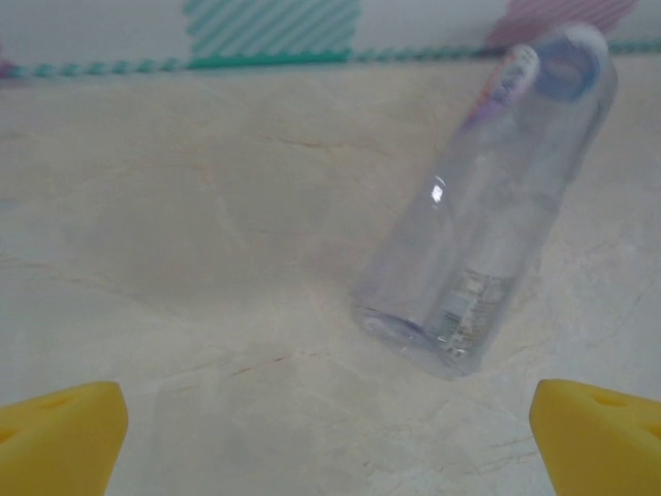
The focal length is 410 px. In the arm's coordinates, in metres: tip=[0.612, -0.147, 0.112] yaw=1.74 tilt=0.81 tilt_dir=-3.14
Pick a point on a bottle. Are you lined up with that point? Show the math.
Bottle: pixel (435, 291)
Going straight down, the gripper lands at: (293, 399)
Offset right in the picture ≈ 0.066 m
Offset up in the picture ≈ 0.047 m
Picture right, in the arm's axes = (cos(yaw), sin(yaw)) = (cos(1.74), sin(1.74)) = (-0.168, 0.986)
Picture up, in the arm's axes = (-sin(yaw), cos(yaw)) = (-0.986, -0.168)
Move = offset right · picture right + offset up · picture up = 0.066 · (-0.168, 0.986) + 0.047 · (-0.986, -0.168) = (-0.057, 0.057) m
Goal = tip + move = (0.612, -0.147) + (-0.057, 0.057) = (0.555, -0.090) m
Length of the move = √((-0.057)² + 0.057²) = 0.081 m
Lined up (within 0.02 m)? 0.081 ≥ 0.02, so no
